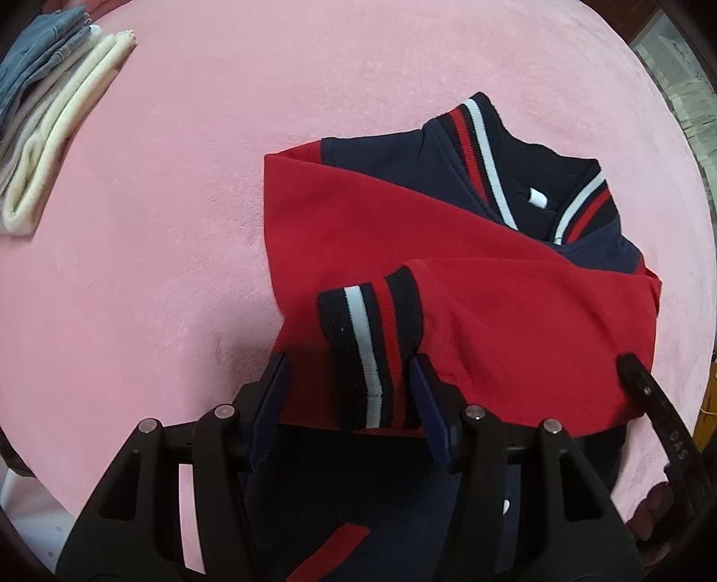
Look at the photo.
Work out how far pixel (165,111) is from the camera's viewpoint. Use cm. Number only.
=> 14.6
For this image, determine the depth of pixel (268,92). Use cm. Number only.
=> 15.0
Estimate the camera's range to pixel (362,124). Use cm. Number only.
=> 14.9
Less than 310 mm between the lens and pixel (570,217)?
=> Yes
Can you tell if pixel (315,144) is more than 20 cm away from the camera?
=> No
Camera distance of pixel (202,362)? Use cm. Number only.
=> 12.8
